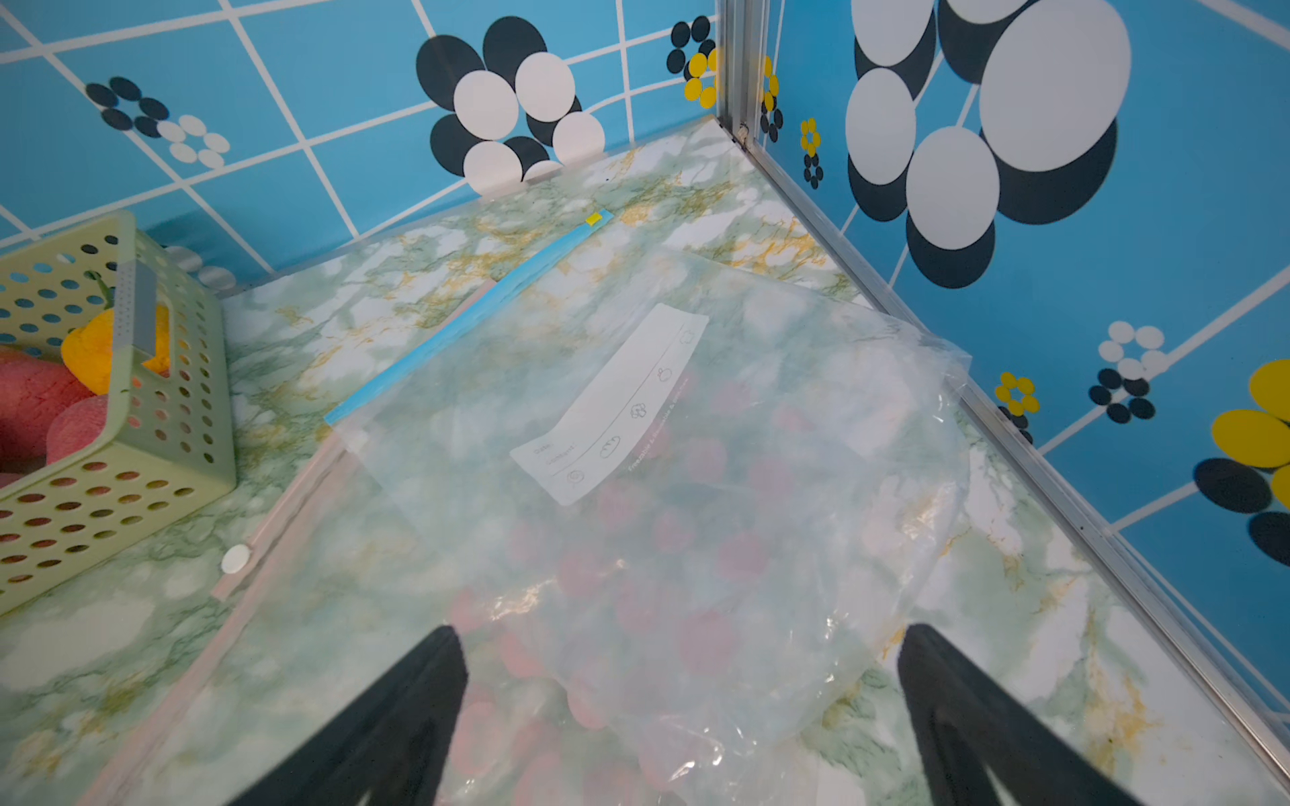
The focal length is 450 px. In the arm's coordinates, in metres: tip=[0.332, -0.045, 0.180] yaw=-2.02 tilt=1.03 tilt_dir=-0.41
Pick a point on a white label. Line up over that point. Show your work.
White label: pixel (580, 451)
Going straight down, the gripper lands at: (691, 683)
Gap right in the image ≈ -0.072 m
Gap up in the image ≈ 0.124 m
Image right, in the arm's axes = (cos(yaw), sin(yaw)) = (cos(-2.02), sin(-2.02)) = (-0.434, -0.901)
Image up, in the arm's axes = (-sin(yaw), cos(yaw)) = (0.901, -0.434)
Move = gap right × image right + gap up × image up = -0.072 × (-0.434, -0.901) + 0.124 × (0.901, -0.434) = (0.143, 0.011) m
Goal = tip + move = (0.332, -0.045) + (0.143, 0.011) = (0.475, -0.034) m
Length of the move = √(0.143² + 0.011²) = 0.143 m
Already lined up (within 0.02 m)? 0.143 ≥ 0.02, so no
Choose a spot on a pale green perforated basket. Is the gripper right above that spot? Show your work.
Pale green perforated basket: pixel (154, 468)
Going straight down, the gripper lands at: (691, 683)
Gap right in the image ≈ -0.309 m
Gap up in the image ≈ 0.096 m
Image right, in the arm's axes = (cos(yaw), sin(yaw)) = (cos(-2.02), sin(-2.02)) = (-0.434, -0.901)
Image up, in the arm's axes = (-sin(yaw), cos(yaw)) = (0.901, -0.434)
Move = gap right × image right + gap up × image up = -0.309 × (-0.434, -0.901) + 0.096 × (0.901, -0.434) = (0.221, 0.237) m
Goal = tip + move = (0.332, -0.045) + (0.221, 0.237) = (0.553, 0.192) m
Length of the move = √(0.221² + 0.237²) = 0.324 m
Lined up (within 0.02 m)? 0.324 ≥ 0.02, so no
